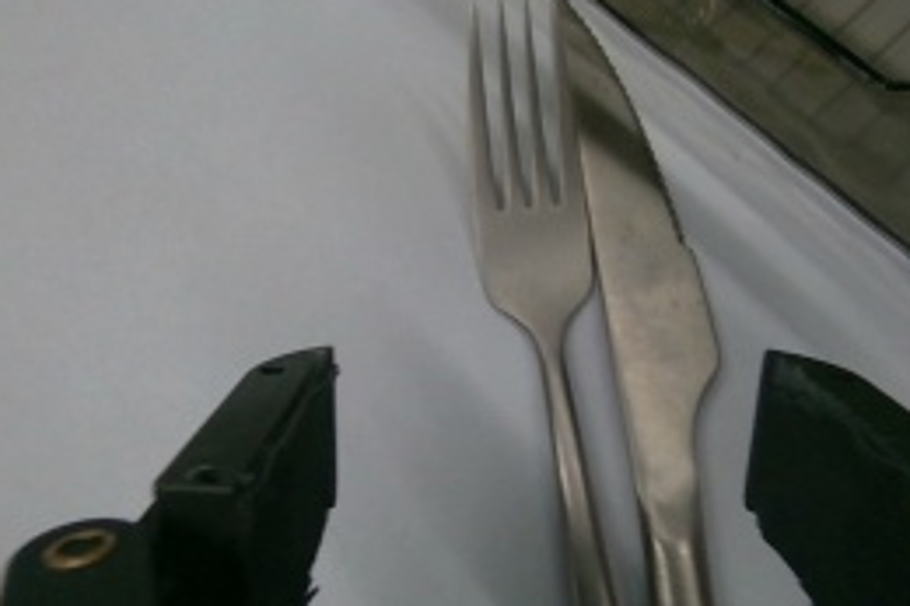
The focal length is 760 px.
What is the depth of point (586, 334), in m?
0.150
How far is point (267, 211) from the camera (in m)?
0.162
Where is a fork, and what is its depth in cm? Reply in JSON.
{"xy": [533, 246], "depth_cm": 15.6}
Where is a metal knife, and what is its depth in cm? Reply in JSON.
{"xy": [656, 313], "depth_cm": 15.0}
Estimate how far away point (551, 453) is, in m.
0.143
